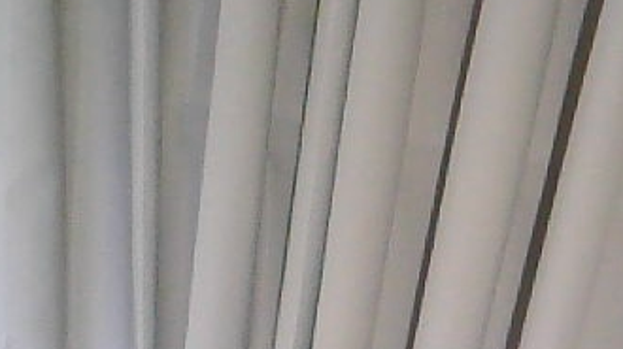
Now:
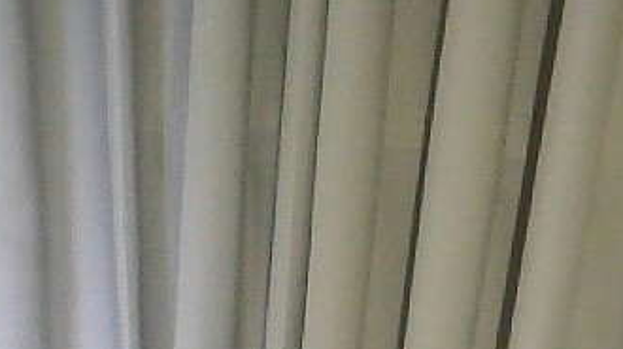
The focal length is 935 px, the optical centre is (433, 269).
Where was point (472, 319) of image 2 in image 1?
[486, 319]
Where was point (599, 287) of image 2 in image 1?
[614, 294]
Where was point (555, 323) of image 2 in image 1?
[569, 328]
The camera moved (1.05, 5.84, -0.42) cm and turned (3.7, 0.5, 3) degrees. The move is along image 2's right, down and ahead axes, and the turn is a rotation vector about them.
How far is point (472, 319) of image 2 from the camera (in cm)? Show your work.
Same point in image 1: (486, 319)
Lens distortion: small
Without the rotation = (486, 319) rotated by (-3.7, -0.5, -3) degrees = (482, 377)
Shift in y = 377 - 319 = 58 px
Pixels from centre = 377 - 269 = 108 px
Depth = (focal length · move down - pixels from centre · move ahead) / shift = (935 · 5.84 - 108 · (-0.42)) / 58 = (5460.4 - (-45.36)) / 58 = 5505.76 / 58 = 94.9 cm
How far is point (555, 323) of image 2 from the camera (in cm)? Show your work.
Same point in image 1: (569, 328)
Lens distortion: small
Without the rotation = (569, 328) rotated by (-3.7, -0.5, -3) degrees = (566, 382)
Shift in y = 382 - 323 = 59 px
Pixels from centre = 382 - 269 = 113 px
Depth = (focal length · move down - pixels from centre · move ahead) / shift = (935 · 5.84 - 113 · (-0.42)) / 59 = (5460.4 - (-47.46)) / 59 = 5507.86 / 59 = 93.4 cm
